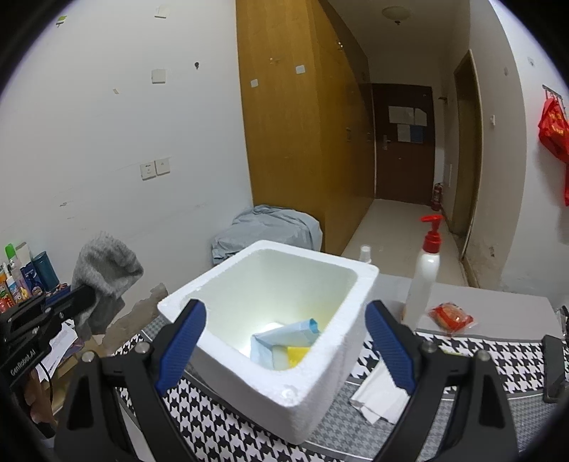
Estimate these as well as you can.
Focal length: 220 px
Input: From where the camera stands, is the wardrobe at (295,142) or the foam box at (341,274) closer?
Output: foam box
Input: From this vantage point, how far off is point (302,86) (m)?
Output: 1.099
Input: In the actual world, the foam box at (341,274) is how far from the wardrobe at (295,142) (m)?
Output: 1.262
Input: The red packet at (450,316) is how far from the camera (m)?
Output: 0.286
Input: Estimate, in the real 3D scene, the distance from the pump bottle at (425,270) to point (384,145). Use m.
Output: 3.587
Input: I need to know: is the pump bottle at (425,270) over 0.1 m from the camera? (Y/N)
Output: Y.
